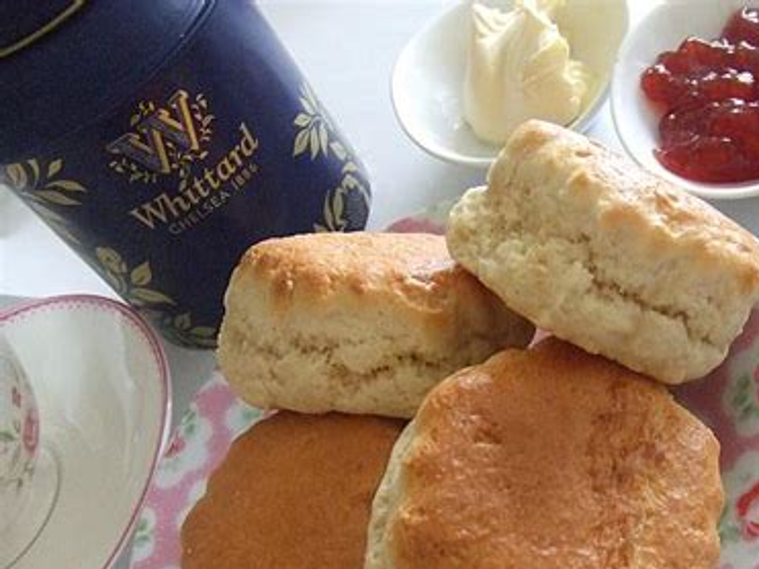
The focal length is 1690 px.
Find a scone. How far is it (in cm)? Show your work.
Position in the image: (608, 252)
Endpoints: (469, 191), (743, 322)
Size in pixels = sqrt((743 - 469)**2 + (322 - 191)**2) = 304 px
Physical size ~ 5.9 cm
Depth = focal length * physical size / size in pixels = 1690 * 5.9 / 304 = 32.8 cm
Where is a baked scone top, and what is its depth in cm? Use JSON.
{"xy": [553, 512], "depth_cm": 31.8}
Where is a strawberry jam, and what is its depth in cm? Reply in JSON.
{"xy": [757, 93], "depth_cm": 41.1}
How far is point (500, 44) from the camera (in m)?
0.430
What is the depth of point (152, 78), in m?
0.357
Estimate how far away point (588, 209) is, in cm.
32.7
